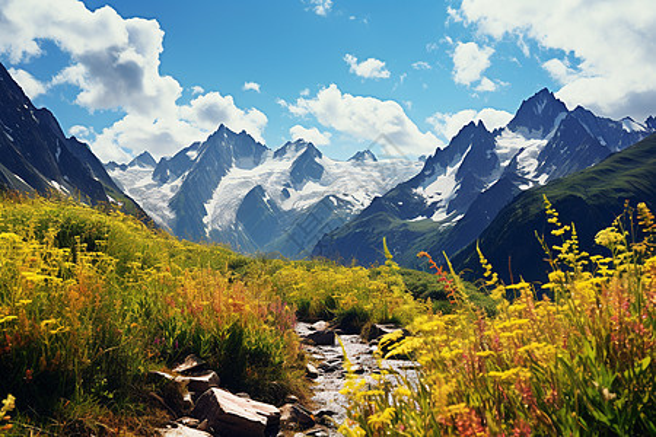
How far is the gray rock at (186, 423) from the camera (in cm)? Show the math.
Edge pixels: (178, 419), (199, 424)
Actual size ≈ 27.0 cm
Size in pixels = sqrt((199 - 178)^2 + (424 - 419)^2) = 22 px
Focal length ≈ 400 px
Depth = focal length * actual size / size in pixels = 400 * 27.0 / 22 = 490.9 cm
